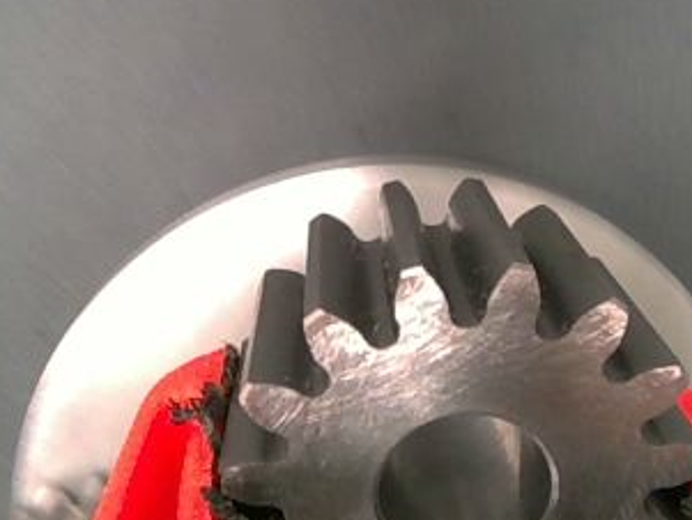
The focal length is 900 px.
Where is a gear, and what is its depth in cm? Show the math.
Pixel: (382, 353)
Edges: (241, 381), (670, 487)
Size in the image = sqrt((670 - 241)**2 + (487 - 381)**2) = 442 px
Real size ~ 3.8 cm
Distance from the camera = focal length * real size / size in the image = 900 * 3.8 / 442 = 7.7 cm
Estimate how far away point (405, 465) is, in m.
0.083
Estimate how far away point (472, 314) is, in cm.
7.4
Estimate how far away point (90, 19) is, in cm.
14.5
